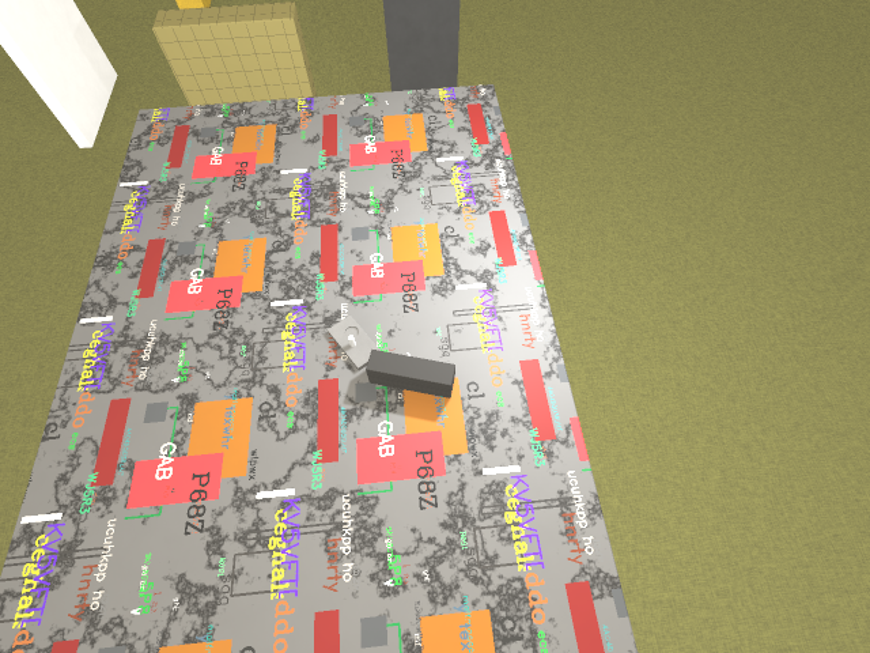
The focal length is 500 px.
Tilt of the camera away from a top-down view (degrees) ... 30
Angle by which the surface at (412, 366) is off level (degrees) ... 0
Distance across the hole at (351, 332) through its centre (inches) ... 1
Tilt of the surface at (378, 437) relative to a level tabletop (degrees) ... 0
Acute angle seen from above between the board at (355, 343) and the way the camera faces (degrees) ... 38
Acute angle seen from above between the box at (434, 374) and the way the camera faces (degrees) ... 77
